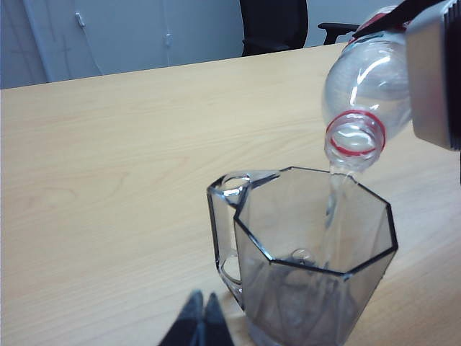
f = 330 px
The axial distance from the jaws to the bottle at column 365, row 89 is 0.138 m.
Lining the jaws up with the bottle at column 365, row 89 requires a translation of 0.087 m to the right and 0.027 m up.
